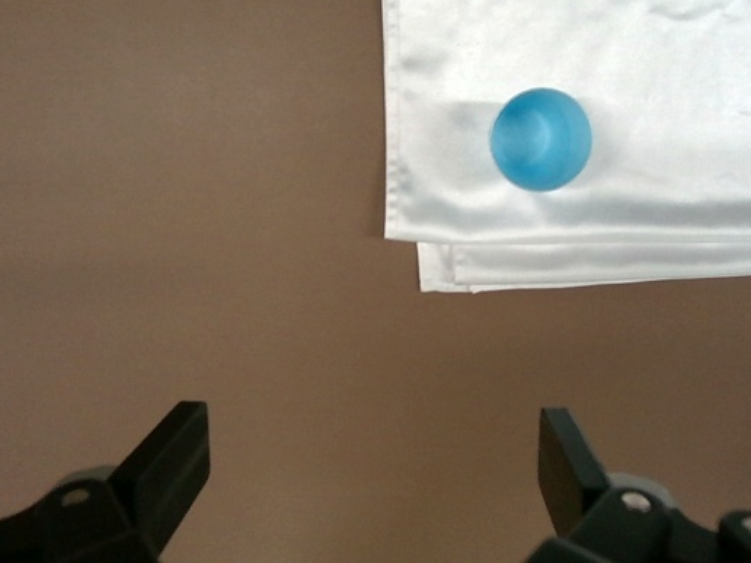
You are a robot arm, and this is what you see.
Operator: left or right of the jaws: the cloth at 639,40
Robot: right
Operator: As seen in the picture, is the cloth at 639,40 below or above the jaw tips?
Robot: above
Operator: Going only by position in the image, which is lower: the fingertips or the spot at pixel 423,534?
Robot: the spot at pixel 423,534
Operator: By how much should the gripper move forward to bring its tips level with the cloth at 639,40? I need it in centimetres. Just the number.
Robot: 33.2
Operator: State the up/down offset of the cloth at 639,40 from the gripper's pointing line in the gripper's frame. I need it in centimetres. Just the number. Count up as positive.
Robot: 18.8
